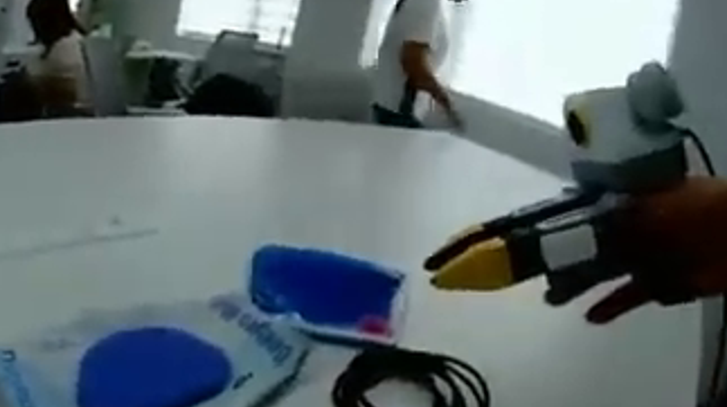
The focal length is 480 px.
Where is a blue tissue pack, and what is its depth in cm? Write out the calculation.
Position in the image: (327, 293)
Endpoints: (250, 279), (402, 310)
Size in the image = √((402 − 250)² + (310 − 279)²) = 155 px
Actual size ≈ 14.1 cm
Depth = focal length × actual size ÷ size in the image = 480 × 14.1 ÷ 155 = 43.7 cm
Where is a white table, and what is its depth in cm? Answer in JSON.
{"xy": [313, 165], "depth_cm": 84.7}
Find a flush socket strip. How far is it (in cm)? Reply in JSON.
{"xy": [23, 239], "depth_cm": 41.6}
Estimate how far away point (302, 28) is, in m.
3.070
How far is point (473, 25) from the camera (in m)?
2.327
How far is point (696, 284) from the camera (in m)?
0.238
